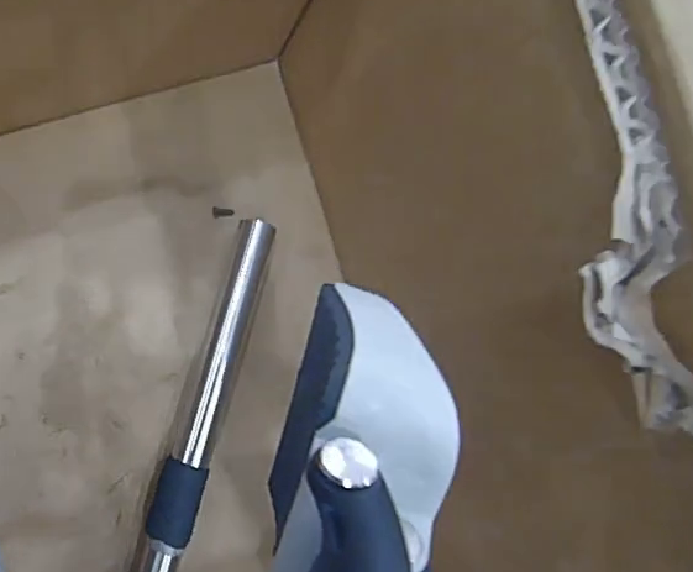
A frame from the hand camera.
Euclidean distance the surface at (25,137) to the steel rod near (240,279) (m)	0.11
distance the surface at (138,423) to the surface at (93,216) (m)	0.09
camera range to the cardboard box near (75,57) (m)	0.19
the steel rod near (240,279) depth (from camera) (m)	0.24
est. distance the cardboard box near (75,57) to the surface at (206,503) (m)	0.18
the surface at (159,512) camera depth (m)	0.22
